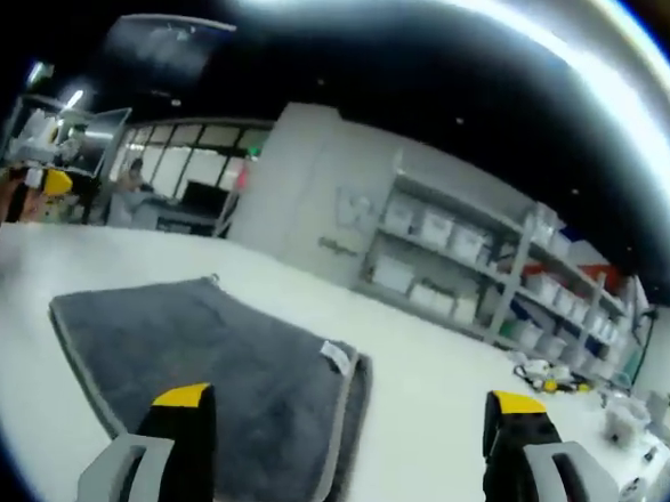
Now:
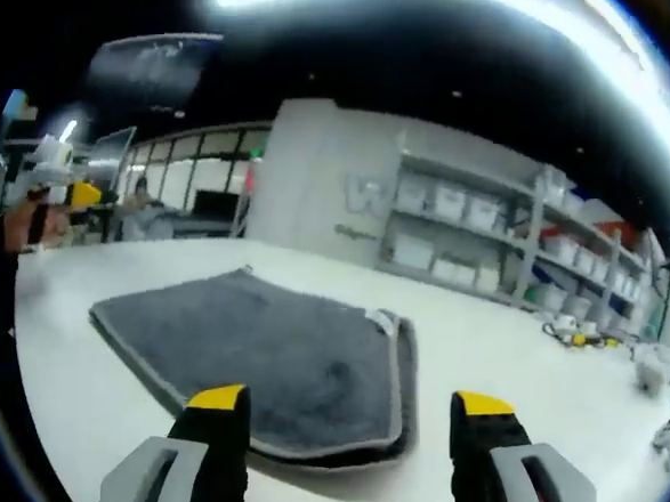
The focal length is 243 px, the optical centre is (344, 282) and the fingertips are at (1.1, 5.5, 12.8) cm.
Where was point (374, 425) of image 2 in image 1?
[302, 480]
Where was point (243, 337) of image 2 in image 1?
[193, 355]
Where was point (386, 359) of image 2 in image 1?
[333, 403]
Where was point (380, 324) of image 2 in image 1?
[335, 361]
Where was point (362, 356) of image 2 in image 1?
[308, 396]
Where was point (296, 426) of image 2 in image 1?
[228, 468]
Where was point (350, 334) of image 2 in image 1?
[301, 369]
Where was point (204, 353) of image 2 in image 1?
[151, 368]
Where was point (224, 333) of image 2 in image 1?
[174, 349]
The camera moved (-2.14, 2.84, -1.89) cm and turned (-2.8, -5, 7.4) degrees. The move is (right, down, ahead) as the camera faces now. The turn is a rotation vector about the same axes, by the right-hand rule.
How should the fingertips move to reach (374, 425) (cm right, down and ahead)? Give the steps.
Match in image 1: (302, 480)
Lens distortion: too large to triangulate
Depth ~ 15.3 cm
Right of the camera ~ 2.1 cm
Down from the camera ~ 10.3 cm
Offset = (right, down, depth) - fingertips = (2.1, 10.3, 15.3) - (1.1, 5.5, 12.8) = (1.0, 4.8, 2.5) cm
Would closing now pinch that exact spot? no
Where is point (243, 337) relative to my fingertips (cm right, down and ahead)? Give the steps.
Match in image 1: (193, 355)
Lens distortion: too large to triangulate
Depth ~ 24.4 cm
Right of the camera ~ -11.0 cm
Down from the camera ~ 5.9 cm
Offset = (right, down, depth) - fingertips = (-11.0, 5.9, 24.4) - (1.1, 5.5, 12.8) = (-12.1, 0.4, 11.6) cm
Would closing now pinch that exact spot? no
